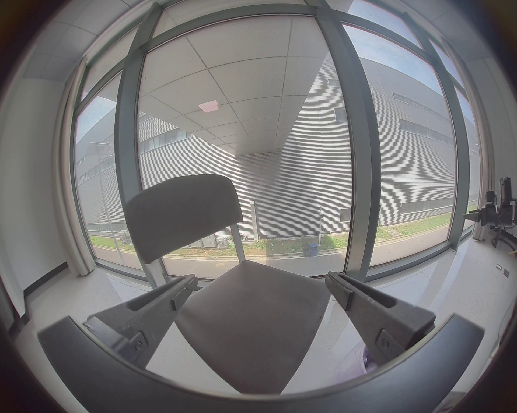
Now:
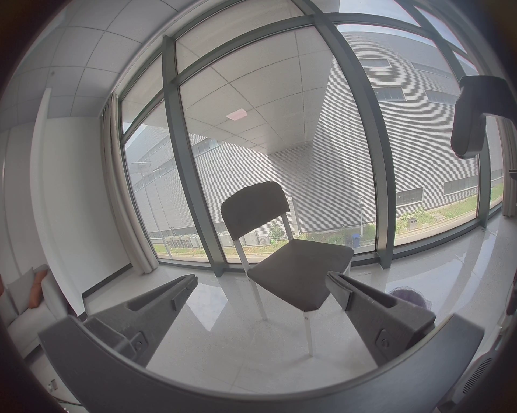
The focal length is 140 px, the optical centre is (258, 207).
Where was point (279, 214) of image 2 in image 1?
[226, 224]
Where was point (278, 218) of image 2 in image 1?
[229, 227]
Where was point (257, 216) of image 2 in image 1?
[187, 227]
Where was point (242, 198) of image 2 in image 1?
[165, 195]
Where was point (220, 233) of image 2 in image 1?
hidden
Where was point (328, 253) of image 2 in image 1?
[294, 291]
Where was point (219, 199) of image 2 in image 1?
hidden
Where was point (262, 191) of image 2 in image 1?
[202, 188]
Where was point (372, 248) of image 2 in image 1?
[341, 269]
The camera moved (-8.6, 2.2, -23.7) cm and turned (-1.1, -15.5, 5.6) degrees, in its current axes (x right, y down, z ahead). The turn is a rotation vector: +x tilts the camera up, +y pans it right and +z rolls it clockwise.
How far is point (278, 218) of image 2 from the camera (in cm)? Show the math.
Same point in image 1: (229, 227)
Lens distortion: small
Without the rotation = (229, 227) rotated by (1.1, 15.5, -5.6) degrees = (269, 225)
Disparity in x = 269 - 278 = -9 px, too small to triangulate
Depth ≈ 110.2 cm
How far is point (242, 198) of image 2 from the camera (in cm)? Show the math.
Same point in image 1: (165, 195)
Lens distortion: too large to triangulate
Depth ≈ 63.4 cm
